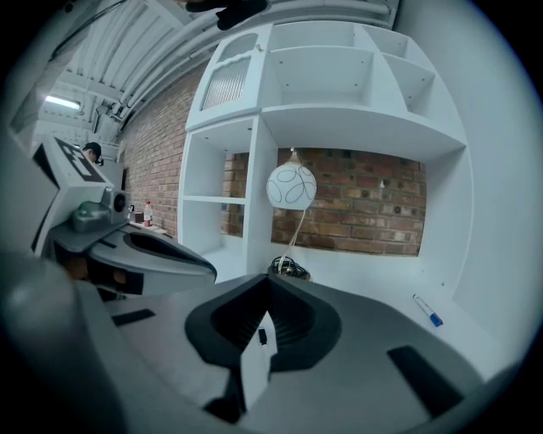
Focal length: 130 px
[INFO] straight-line distance the surface at (x=327, y=126) to the surface at (x=219, y=162): 47.5 cm
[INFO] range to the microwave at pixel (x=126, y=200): No microwave visible
[INFO] Distance (the surface at (x=384, y=180), the surface at (x=255, y=263)): 64.2 cm
[INFO] brick wall pixel: (x=356, y=213)
